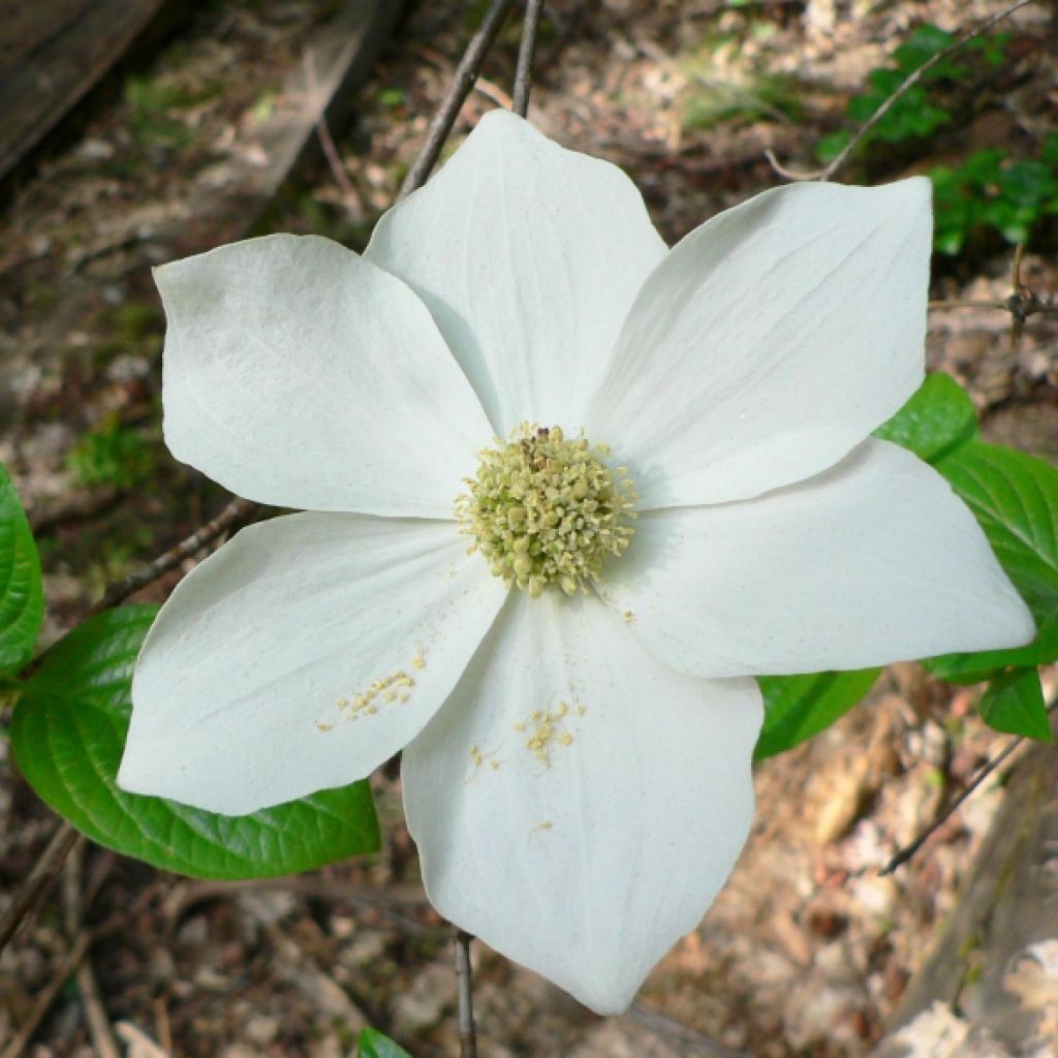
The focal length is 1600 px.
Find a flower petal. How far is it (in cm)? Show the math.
Location: (820, 577)
Opposite edges: (601, 592), (998, 564)
Apparent size = sqrt((998 - 601)**2 + (592 - 564)**2) = 398 px
True size ~ 5.2 cm
Distance from the camera = focal length * true size / apparent size = 1600 * 5.2 / 398 = 20.9 cm
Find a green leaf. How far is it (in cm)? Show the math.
Location: (151, 826)
Opposite edges: (25, 692), (316, 867)
Apparent size = sqrt((316 - 25)**2 + (867 - 692)**2) = 340 px
True size ~ 4.7 cm
Distance from the camera = focal length * true size / apparent size = 1600 * 4.7 / 340 = 22.1 cm
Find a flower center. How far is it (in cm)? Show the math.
Location: (547, 510)
Opposite edges: (456, 497), (629, 521)
Apparent size = sqrt((629 - 456)**2 + (521 - 497)**2) = 175 px
True size ~ 2.5 cm
Distance from the camera = focal length * true size / apparent size = 1600 * 2.5 / 175 = 22.9 cm
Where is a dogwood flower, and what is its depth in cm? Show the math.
Location: (550, 531)
Opposite edges: (137, 791), (925, 283)
Apparent size = sqrt((925 - 137)**2 + (791 - 283)**2) = 938 px
True size ~ 12.7 cm
Distance from the camera = focal length * true size / apparent size = 1600 * 12.7 / 938 = 21.7 cm
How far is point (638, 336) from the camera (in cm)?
22.1
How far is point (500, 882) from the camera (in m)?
0.21
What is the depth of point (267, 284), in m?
0.22
